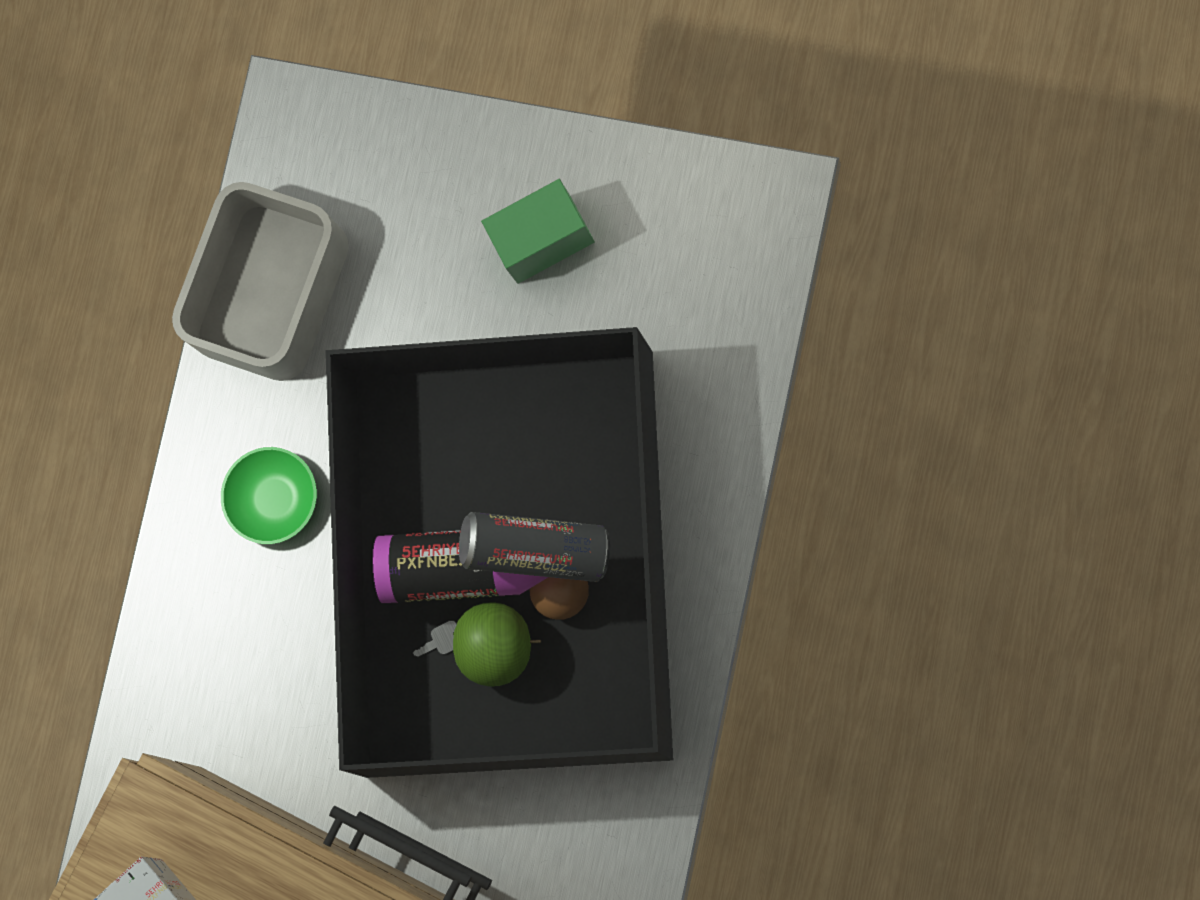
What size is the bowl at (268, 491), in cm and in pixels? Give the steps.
Real size ≈ 9.5 cm
Edges: (268, 447), (268, 543)
Size in pixels = 543 − 447 = 96 px
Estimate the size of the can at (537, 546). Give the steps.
Real size ≈ 14.0 cm
Edges: (459, 539), (609, 554)
Size in pixels = √((609 − 459)² + (554 − 539)²) = 151 px
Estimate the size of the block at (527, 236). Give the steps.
Real size ≈ 8.7 cm
Edges: (498, 252), (577, 210)
Size in pixels = √((577 − 498)² + (252 − 210)²) = 89 px
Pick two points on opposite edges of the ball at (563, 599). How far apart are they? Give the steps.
Real size ≈ 5.2 cm
Edges: (530, 596), (585, 601)
Size in pixels = √((585 − 530)² + (601 − 596)²) = 55 px
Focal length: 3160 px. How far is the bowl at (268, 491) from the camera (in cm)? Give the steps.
Distance from the camera = focal length × real size ÷ size in pixels = 3160 × 9.5 ÷ 96 = 312.7 cm
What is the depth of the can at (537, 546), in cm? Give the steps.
Distance from the camera = focal length × real size ÷ size in pixels = 3160 × 14.0 ÷ 151 = 293.0 cm
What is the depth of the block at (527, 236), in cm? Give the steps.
Distance from the camera = focal length × real size ÷ size in pixels = 3160 × 8.7 ÷ 89 = 308.9 cm
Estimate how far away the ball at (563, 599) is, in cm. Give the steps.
Distance from the camera = focal length × real size ÷ size in pixels = 3160 × 5.2 ÷ 55 = 298.8 cm
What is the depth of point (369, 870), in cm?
284.4
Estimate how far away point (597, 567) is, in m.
2.93
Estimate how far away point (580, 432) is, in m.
3.08
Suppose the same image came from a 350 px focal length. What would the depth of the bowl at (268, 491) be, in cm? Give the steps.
Distance from the camera = focal length × real size ÷ size in pixels = 350 × 9.5 ÷ 96 = 34.6 cm
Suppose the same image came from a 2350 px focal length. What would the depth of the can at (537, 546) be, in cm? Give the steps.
Distance from the camera = focal length × real size ÷ size in pixels = 2350 × 14.0 ÷ 151 = 217.9 cm
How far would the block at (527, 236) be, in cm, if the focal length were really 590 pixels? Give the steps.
Distance from the camera = focal length × real size ÷ size in pixels = 590 × 8.7 ÷ 89 = 57.7 cm
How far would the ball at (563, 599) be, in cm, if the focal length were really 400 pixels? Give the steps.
Distance from the camera = focal length × real size ÷ size in pixels = 400 × 5.2 ÷ 55 = 37.8 cm
